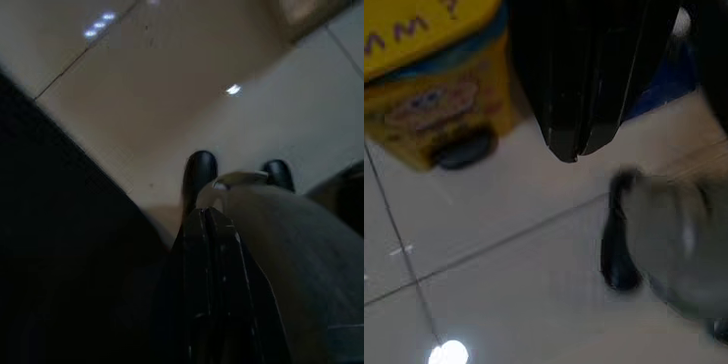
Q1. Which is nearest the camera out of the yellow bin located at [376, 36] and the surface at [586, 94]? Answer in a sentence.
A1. Of the surface at [586, 94] and the yellow bin located at [376, 36], the one nearer the lens is the surface at [586, 94].

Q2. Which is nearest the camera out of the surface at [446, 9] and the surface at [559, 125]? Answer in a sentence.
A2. Of the surface at [559, 125] and the surface at [446, 9], the one nearer the lens is the surface at [559, 125].

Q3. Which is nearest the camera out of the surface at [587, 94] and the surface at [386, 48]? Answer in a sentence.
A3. Of the surface at [386, 48] and the surface at [587, 94], the one nearer the lens is the surface at [587, 94].

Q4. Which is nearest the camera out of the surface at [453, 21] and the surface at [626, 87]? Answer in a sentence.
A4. Of the surface at [626, 87] and the surface at [453, 21], the one nearer the lens is the surface at [626, 87].

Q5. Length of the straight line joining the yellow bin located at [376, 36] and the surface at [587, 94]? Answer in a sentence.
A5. The vector from the yellow bin located at [376, 36] to the surface at [587, 94] has a length of 267 mm.

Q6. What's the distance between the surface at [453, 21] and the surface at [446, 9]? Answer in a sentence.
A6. The distance separating the surface at [453, 21] and the surface at [446, 9] is roughly 12 mm.

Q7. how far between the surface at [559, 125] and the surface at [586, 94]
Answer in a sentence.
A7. A string stretched from the surface at [559, 125] to the surface at [586, 94] would measure 10 mm.

